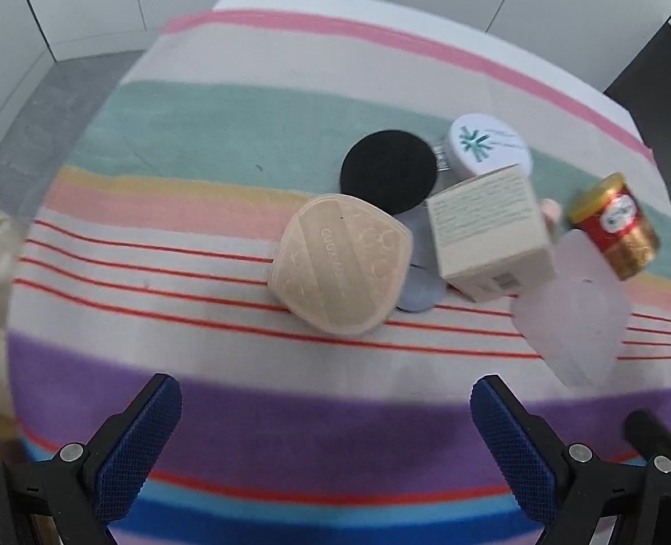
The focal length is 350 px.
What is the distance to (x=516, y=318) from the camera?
190mm

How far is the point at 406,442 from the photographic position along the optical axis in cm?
16.0

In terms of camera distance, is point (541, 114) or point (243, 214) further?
point (541, 114)

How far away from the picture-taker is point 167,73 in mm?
211

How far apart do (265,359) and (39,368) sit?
4.96 inches

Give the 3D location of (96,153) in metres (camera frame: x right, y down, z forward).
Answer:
(-0.156, -0.079, 0.179)

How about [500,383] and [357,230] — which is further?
[357,230]

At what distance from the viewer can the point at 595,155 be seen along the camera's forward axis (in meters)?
0.262

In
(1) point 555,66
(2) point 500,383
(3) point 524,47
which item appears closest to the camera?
(2) point 500,383

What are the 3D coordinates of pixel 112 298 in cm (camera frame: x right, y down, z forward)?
(-11.8, 1.3, 15.8)

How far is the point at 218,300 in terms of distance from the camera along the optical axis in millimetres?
168

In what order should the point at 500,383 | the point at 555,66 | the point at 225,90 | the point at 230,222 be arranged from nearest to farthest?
1. the point at 500,383
2. the point at 230,222
3. the point at 225,90
4. the point at 555,66

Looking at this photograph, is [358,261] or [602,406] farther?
[602,406]

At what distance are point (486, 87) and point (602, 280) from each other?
0.625 ft

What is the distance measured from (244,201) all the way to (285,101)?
8.3 centimetres

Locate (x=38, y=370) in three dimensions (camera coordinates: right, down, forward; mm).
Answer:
(-155, 51, 127)

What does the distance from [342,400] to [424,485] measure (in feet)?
0.218

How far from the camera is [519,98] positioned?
0.263m

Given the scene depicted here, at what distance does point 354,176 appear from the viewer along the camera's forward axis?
0.190 m

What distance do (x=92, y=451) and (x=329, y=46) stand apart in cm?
29.6

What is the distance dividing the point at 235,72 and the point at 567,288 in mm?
271

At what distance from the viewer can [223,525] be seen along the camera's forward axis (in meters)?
0.132

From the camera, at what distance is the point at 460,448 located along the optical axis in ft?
0.533
